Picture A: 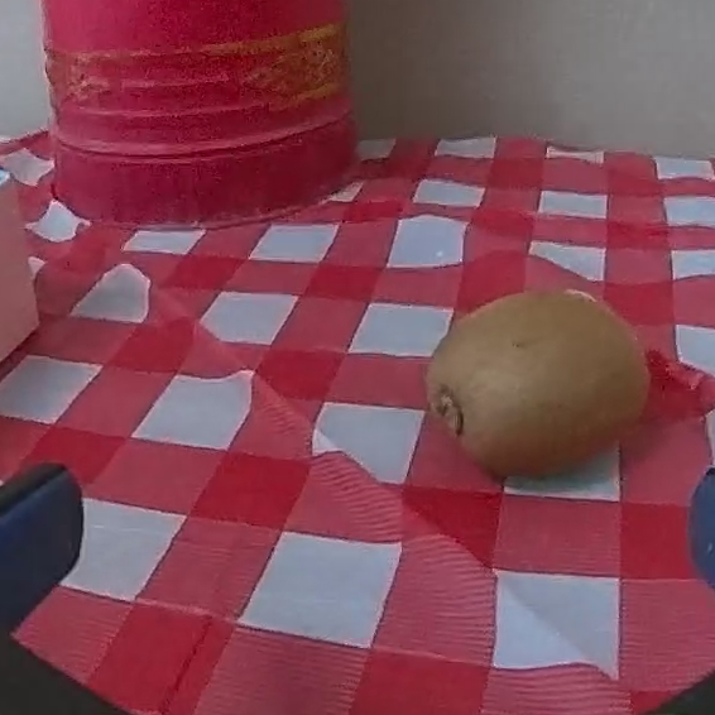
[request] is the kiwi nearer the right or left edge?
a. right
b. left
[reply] a
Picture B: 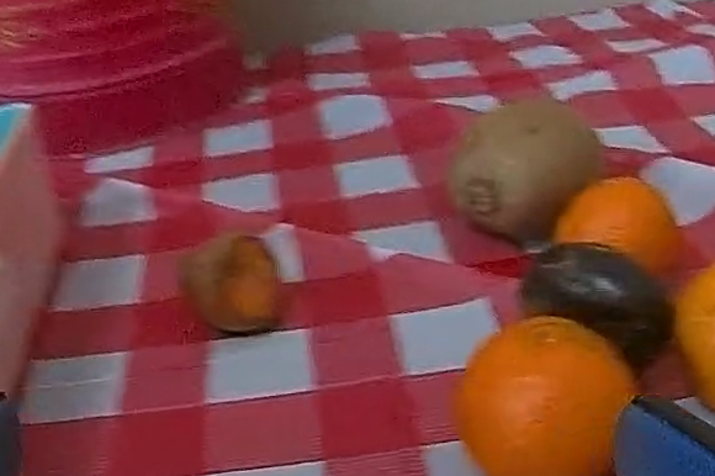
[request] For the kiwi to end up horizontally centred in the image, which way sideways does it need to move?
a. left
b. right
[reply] a
